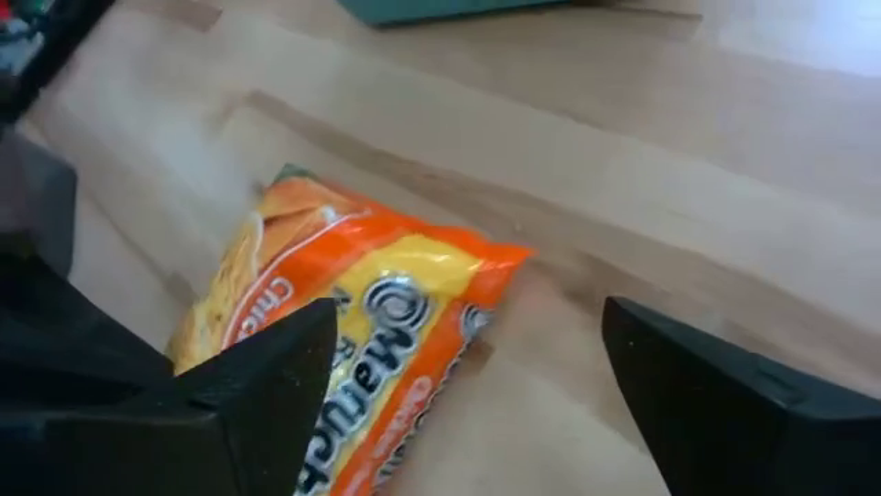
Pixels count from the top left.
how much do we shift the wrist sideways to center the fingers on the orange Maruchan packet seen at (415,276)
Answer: 1.8 centimeters left
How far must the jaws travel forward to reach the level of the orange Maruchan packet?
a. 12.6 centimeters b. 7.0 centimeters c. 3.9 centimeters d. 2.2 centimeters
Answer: c. 3.9 centimeters
